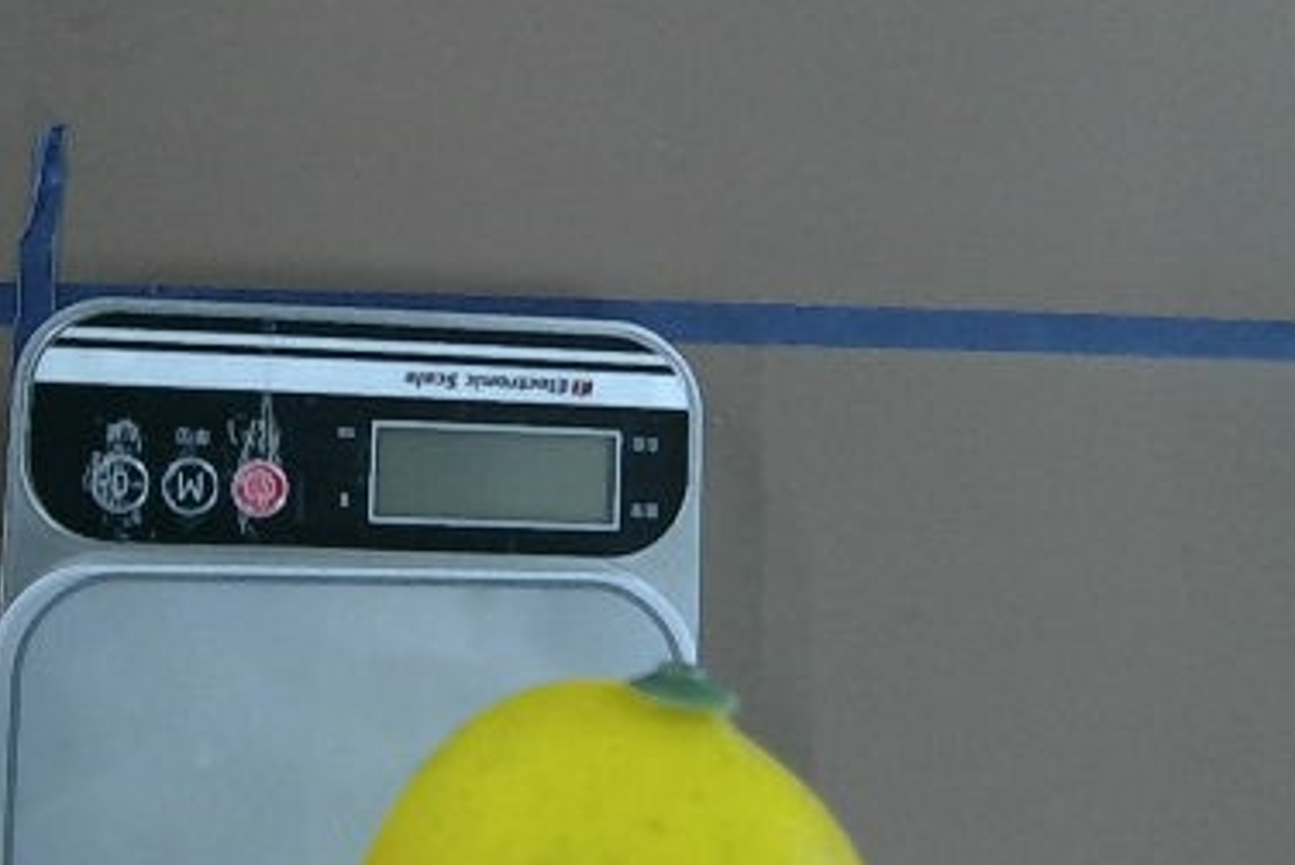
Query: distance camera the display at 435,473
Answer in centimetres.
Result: Somewhere near 34.6 centimetres.
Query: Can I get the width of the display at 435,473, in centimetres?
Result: Probably around 2.1 centimetres.
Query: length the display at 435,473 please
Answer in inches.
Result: It's about 2.1 inches long.
